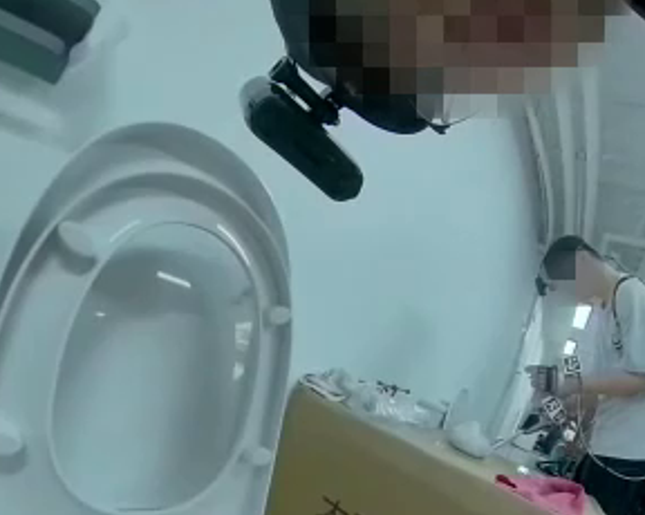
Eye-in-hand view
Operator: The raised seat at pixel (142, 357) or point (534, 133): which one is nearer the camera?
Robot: the raised seat at pixel (142, 357)
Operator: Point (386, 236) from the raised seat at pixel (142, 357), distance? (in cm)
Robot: approx. 98.6 centimetres
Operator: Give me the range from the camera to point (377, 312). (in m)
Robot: approx. 1.236 metres
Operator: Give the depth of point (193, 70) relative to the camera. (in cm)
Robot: approx. 62.9 centimetres
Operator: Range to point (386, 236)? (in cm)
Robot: approx. 122.2 centimetres
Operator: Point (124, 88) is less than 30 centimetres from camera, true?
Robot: no
